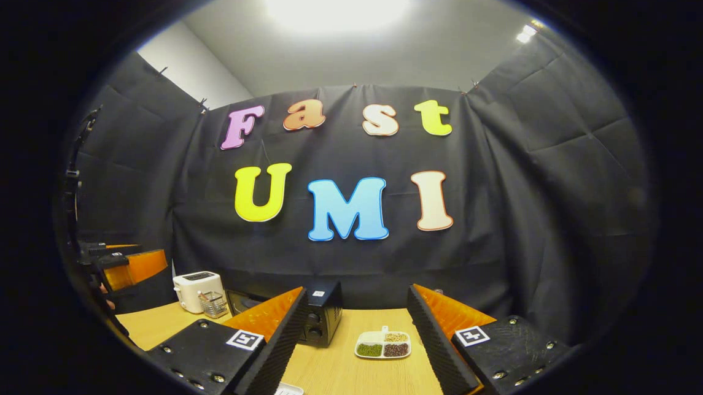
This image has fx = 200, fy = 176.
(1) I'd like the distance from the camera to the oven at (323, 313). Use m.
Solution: 0.414 metres
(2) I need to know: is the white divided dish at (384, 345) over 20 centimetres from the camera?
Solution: yes
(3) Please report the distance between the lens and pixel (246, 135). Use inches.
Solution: 38.4 inches
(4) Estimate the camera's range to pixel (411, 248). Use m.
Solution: 0.765 metres
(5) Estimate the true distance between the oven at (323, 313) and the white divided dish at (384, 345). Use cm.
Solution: 20.1 centimetres
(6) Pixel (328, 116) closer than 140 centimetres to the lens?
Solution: yes
